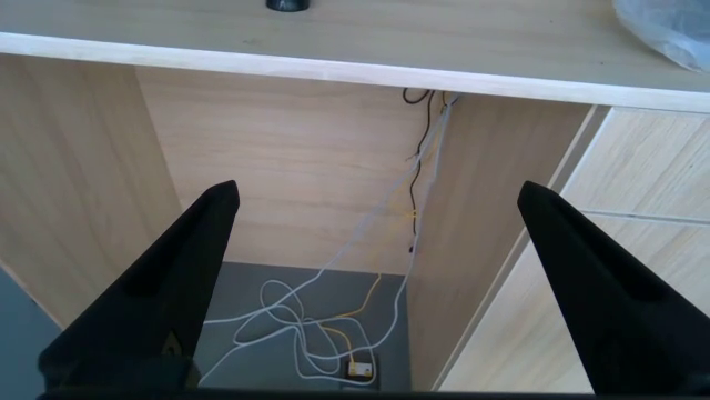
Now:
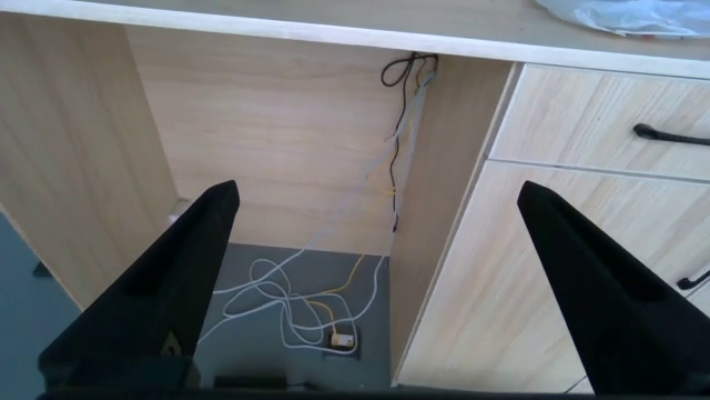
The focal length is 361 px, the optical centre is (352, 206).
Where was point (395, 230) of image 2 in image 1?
[412, 251]
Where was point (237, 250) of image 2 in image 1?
[249, 270]
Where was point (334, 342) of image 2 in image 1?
[351, 372]
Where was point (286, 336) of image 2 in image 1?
[301, 365]
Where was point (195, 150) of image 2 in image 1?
[203, 170]
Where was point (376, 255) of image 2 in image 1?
[393, 274]
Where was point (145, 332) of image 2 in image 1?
on the gripper
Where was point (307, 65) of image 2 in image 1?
[325, 81]
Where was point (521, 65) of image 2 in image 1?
[607, 108]
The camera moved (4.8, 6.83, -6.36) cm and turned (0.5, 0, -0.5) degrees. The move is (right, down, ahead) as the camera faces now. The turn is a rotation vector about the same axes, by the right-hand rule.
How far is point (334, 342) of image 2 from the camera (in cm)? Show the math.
Same point in image 1: (351, 372)
Lens distortion: small
Without the rotation = (351, 372) rotated by (-0.5, 0, 0.5) degrees = (350, 376)
Parallax in y = 376 - 342 = 34 px
Pixels from centre = 376 - 206 = 170 px
Depth = (focal length * move down - pixels from centre * move ahead) / parallax = (361 * 6.83 - 170 * (-6.36)) / 34 = (2465.63 - (-1081.2)) / 34 = 3546.83 / 34 = 104.3 cm
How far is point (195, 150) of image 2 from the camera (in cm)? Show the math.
Same point in image 1: (203, 170)
Lens distortion: small
Without the rotation = (203, 170) rotated by (-0.5, 0, 0.5) degrees = (203, 172)
Parallax in y = 172 - 150 = 22 px
Pixels from centre = 172 - 206 = -34 px
Depth = (focal length * move down - pixels from centre * move ahead) / parallax = (361 * 6.83 - (-34) * (-6.36)) / 22 = (2465.63 - 216.24) / 22 = 2249.39 / 22 = 102.2 cm
